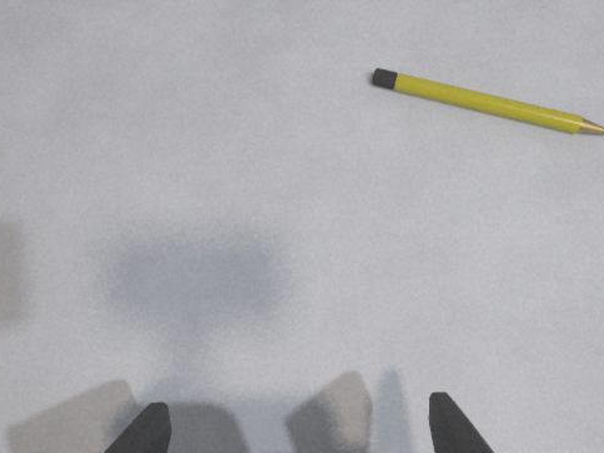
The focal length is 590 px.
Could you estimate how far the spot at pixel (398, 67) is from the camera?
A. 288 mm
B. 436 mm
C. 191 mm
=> A
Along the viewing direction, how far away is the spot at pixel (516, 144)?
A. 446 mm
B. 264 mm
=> B
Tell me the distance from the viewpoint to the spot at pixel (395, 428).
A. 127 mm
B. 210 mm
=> B
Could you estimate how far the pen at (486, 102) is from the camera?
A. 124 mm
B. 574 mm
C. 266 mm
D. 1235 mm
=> C
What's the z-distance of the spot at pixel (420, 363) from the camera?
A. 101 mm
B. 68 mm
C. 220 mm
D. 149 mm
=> C
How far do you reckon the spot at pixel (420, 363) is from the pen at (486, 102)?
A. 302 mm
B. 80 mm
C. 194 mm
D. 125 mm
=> D
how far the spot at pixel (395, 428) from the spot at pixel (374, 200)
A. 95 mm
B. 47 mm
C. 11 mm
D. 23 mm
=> A
